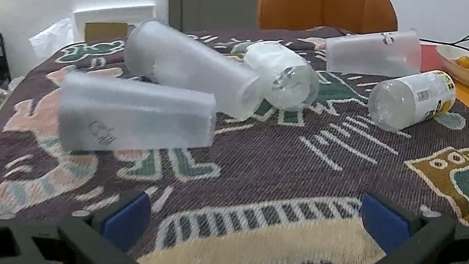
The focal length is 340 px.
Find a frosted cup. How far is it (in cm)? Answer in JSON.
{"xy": [102, 112], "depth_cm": 28.1}
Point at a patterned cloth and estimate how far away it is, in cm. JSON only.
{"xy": [262, 207], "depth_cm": 27.3}
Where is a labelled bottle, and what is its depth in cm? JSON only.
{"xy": [398, 104], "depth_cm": 36.1}
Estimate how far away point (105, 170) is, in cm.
29.2
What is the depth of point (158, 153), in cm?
32.4
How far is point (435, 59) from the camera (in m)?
0.68
